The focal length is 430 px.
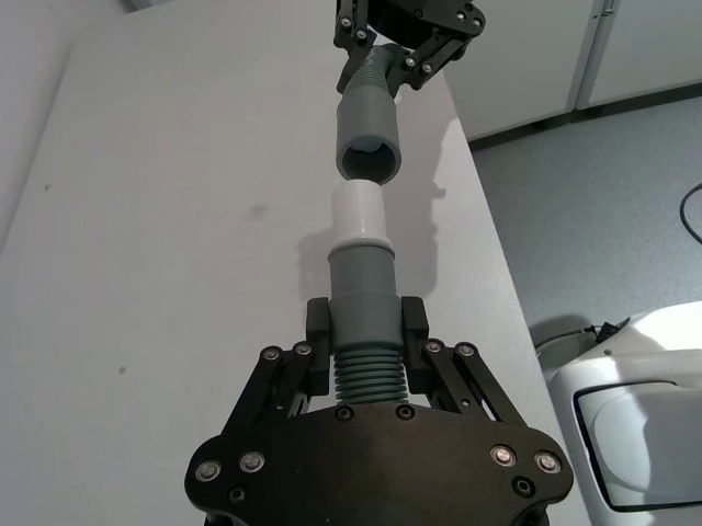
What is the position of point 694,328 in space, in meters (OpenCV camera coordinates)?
(0.494, 0.091, 0.612)

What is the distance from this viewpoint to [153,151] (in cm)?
49.7

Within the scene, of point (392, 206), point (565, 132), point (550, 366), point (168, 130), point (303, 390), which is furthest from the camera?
point (565, 132)

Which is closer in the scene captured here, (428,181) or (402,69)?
(402,69)

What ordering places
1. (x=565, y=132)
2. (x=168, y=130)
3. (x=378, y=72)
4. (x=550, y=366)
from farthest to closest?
(x=565, y=132)
(x=550, y=366)
(x=168, y=130)
(x=378, y=72)

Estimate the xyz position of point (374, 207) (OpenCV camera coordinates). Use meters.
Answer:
(0.010, -0.023, 0.176)

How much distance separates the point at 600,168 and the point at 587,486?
0.747 metres

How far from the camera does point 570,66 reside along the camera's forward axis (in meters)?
0.896

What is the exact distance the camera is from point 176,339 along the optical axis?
0.349 metres

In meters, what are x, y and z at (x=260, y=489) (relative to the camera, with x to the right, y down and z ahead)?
(-0.020, 0.051, 0.098)

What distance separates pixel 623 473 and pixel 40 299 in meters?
0.665

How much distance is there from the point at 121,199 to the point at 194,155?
92 mm

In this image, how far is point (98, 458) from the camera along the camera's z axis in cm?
29.6

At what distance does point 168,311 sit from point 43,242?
0.174 meters

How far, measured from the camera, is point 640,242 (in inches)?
35.08

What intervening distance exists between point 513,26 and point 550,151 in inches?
14.02

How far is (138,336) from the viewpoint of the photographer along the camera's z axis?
35.2 centimetres

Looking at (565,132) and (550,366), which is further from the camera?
(565,132)

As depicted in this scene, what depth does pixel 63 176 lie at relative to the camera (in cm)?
48.5

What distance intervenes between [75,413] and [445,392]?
0.992 feet

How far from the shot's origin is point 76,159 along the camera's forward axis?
502 mm

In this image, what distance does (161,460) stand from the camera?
0.958 feet

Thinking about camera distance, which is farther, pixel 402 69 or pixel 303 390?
pixel 402 69
